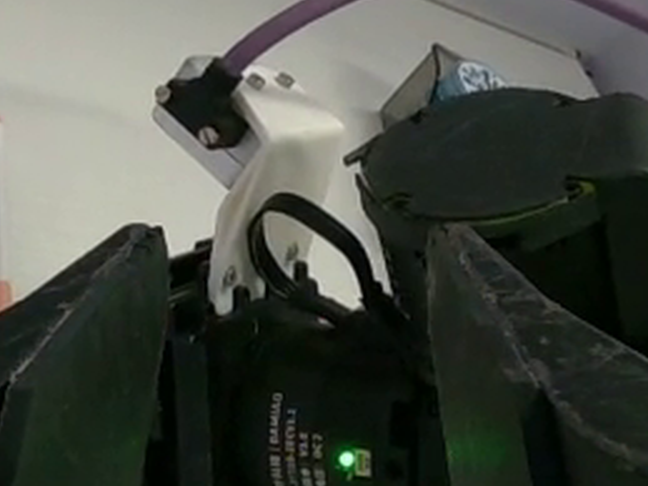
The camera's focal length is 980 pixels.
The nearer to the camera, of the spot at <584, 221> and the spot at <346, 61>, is the spot at <584, 221>.
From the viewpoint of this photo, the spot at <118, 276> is 5 inches away.
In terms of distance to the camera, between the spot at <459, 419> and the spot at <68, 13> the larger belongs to the spot at <68, 13>.
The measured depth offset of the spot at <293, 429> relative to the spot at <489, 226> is 3 inches.
